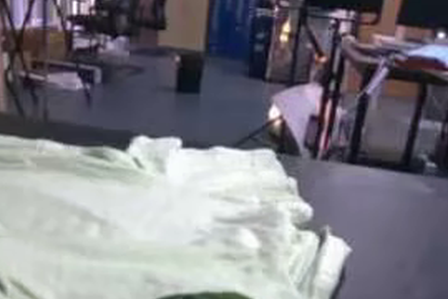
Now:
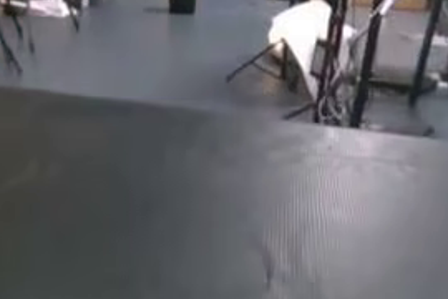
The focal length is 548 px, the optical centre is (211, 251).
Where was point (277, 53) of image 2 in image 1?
[275, 130]
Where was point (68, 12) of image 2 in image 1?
[82, 86]
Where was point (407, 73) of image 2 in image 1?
[396, 153]
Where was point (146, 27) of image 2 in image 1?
[154, 103]
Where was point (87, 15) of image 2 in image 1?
[99, 90]
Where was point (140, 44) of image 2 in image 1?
[147, 117]
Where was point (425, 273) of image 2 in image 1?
[361, 246]
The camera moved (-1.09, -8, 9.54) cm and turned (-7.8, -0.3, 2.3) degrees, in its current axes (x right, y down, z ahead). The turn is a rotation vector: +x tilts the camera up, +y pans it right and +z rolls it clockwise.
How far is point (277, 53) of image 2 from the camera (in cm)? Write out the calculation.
Match in image 1: (275, 130)
Lens distortion: small
Corrected for the turn = (275, 130) rotated by (7.8, 0.3, -2.3) degrees = (274, 46)
Parallax in y = 46 - 53 = -7 px, too small to triangulate
Depth ≈ 353.4 cm
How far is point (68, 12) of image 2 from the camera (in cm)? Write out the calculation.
Match in image 1: (82, 86)
Lens distortion: small
Corrected for the turn = (82, 86) rotated by (7.8, 0.3, -2.3) degrees = (70, 7)
Parallax in y = 7 - 12 = -5 px, too small to triangulate
Depth ≈ 437.4 cm
